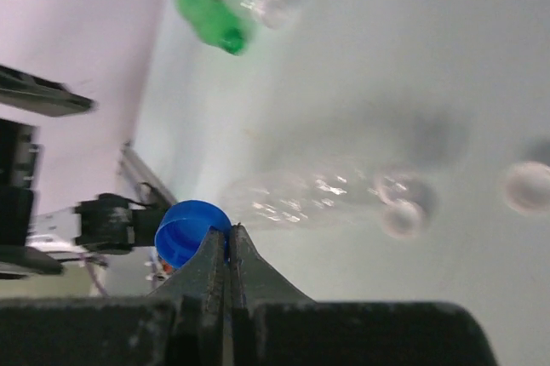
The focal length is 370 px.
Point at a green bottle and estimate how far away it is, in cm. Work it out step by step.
Location: (220, 27)
Opposite edges: (195, 31), (226, 4)
Apparent size = √((226 − 195)² + (31 − 4)²) = 41 px
Real size ≈ 5.4 cm
Distance = focal length × real size ÷ apparent size = 370 × 5.4 ÷ 41 = 48.7 cm
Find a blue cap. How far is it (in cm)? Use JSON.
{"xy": [192, 216], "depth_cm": 13.9}
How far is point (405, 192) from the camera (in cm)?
29.6
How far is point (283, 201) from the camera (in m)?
0.411
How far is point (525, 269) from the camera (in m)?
0.228
